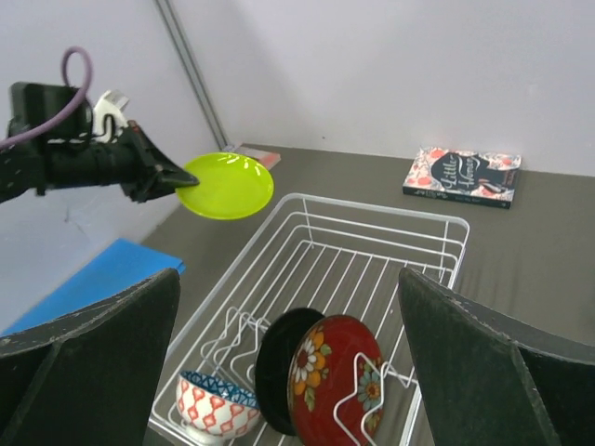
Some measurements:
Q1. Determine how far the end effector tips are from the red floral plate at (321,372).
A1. 305 mm

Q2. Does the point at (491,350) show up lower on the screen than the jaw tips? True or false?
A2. true

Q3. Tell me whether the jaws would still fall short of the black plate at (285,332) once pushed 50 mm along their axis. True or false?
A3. true

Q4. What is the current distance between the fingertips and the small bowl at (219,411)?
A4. 309 mm

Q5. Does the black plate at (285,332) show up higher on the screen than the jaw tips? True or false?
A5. false

